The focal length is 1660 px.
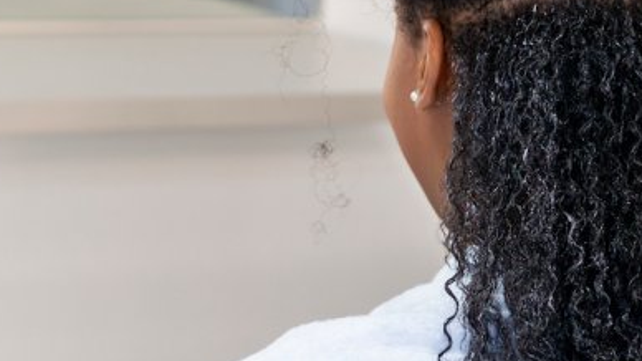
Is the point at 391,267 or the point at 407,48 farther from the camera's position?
the point at 391,267

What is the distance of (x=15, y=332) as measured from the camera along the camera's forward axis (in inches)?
60.9

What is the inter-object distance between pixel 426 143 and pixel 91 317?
0.66 metres

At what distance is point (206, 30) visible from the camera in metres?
1.93

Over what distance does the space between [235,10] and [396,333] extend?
3.73 ft

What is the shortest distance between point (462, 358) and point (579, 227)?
0.11m

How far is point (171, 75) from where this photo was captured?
165 cm

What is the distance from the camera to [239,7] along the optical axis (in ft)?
6.92

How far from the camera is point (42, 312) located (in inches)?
61.1

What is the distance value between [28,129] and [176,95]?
144 mm

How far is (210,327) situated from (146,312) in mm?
71

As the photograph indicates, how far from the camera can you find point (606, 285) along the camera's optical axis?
0.91 m

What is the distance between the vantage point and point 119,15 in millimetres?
1946

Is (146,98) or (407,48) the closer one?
(407,48)

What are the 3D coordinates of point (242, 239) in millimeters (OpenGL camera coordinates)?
(-77, -58, -1648)

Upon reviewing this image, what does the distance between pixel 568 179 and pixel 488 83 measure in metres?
0.07

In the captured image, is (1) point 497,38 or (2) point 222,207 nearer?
(1) point 497,38

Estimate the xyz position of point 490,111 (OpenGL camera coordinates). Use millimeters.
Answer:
(93, 38, -912)

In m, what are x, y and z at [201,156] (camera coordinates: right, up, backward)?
(-0.12, 0.02, -1.61)

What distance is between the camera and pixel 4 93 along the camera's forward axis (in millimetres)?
1499

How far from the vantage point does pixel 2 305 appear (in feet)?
5.04
